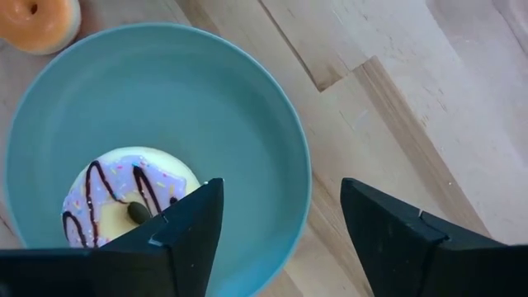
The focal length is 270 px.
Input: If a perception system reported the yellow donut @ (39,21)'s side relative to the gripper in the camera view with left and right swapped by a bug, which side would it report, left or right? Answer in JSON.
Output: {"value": "right"}
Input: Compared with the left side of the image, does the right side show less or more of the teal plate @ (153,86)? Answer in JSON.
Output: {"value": "less"}
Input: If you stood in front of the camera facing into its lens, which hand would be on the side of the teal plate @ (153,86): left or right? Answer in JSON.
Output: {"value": "right"}
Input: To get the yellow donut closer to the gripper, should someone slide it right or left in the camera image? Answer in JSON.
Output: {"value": "right"}
